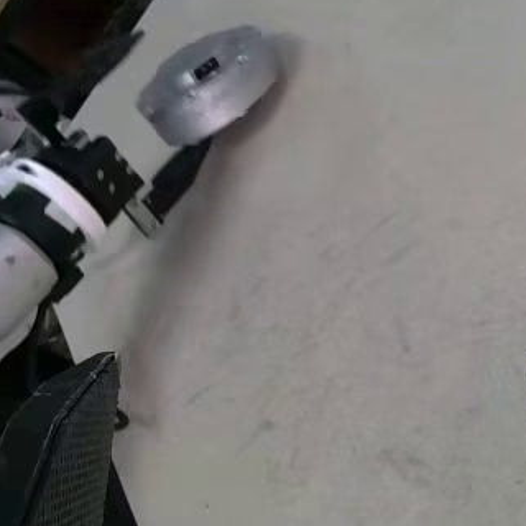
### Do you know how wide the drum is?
~91 millimeters

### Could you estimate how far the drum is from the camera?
~390 millimeters

